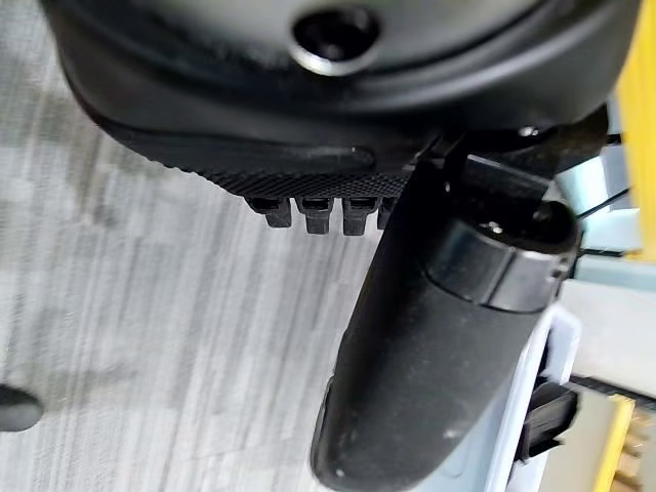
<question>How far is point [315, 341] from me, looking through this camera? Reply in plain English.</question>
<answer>About 34 inches.</answer>
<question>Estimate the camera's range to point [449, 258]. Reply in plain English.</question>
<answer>Somewhere near 3 inches.</answer>
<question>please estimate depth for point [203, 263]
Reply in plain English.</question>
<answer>Point [203, 263] sits about 25 inches away.</answer>
